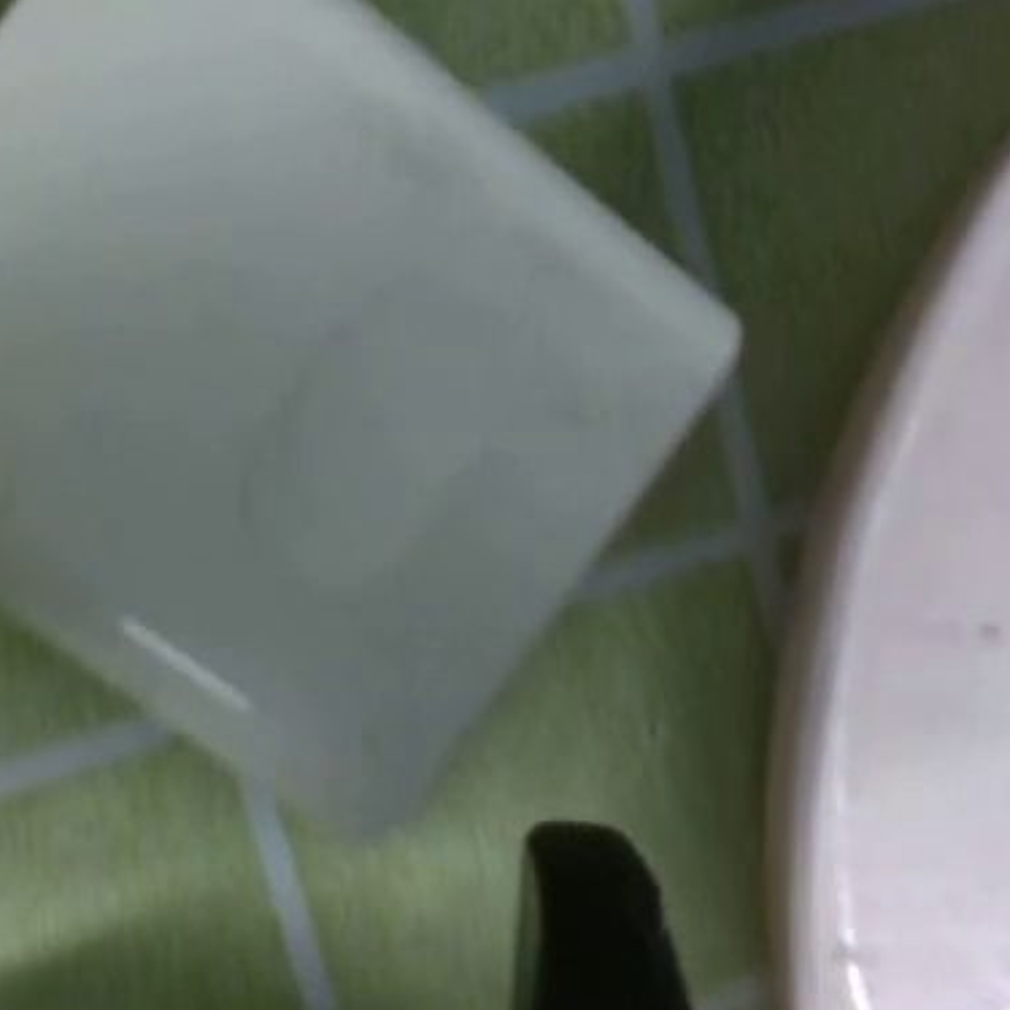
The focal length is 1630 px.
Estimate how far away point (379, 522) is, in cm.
13.6
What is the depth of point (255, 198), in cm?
13.1
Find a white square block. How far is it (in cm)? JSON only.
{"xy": [252, 438], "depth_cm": 13.3}
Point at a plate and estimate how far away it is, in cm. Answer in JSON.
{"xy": [992, 684], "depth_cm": 16.2}
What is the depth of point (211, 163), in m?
0.13
